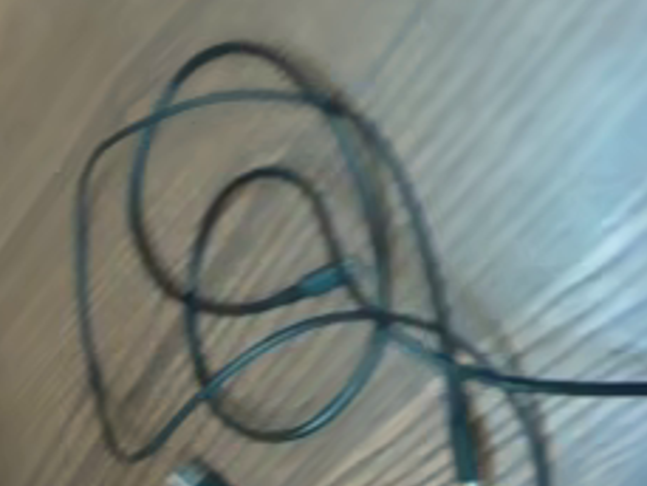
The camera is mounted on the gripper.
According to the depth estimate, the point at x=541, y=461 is 381 millimeters from the camera.
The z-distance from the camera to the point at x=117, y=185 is 474 millimeters.
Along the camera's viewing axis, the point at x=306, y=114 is 420 millimeters out.
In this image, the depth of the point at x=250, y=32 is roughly 431 millimeters.
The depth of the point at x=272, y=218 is 432 millimeters.
